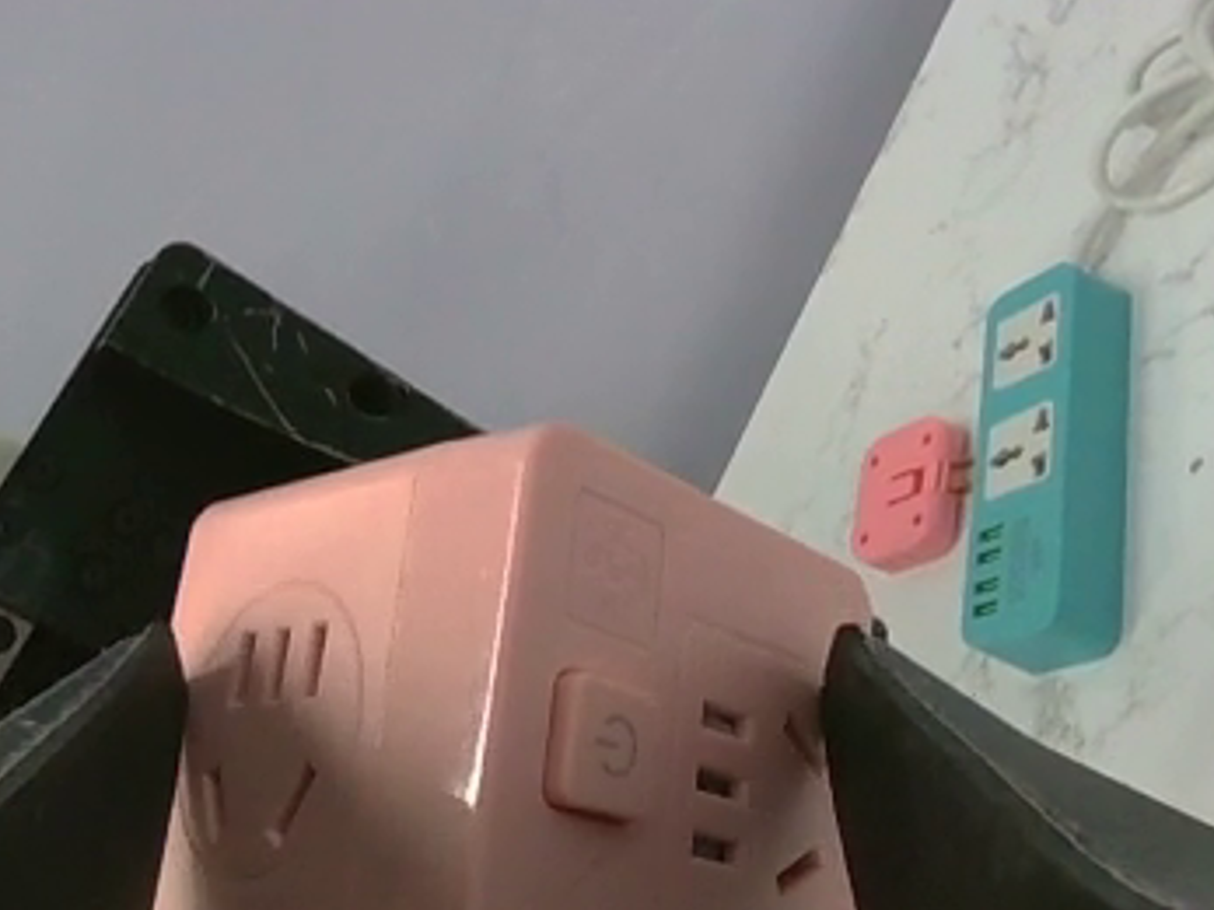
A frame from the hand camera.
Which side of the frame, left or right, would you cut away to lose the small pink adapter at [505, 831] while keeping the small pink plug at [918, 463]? Left
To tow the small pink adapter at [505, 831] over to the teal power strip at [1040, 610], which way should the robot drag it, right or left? Right
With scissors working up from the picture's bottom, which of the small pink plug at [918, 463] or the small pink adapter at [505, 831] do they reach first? The small pink adapter
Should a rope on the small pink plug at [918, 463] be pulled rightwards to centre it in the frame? No
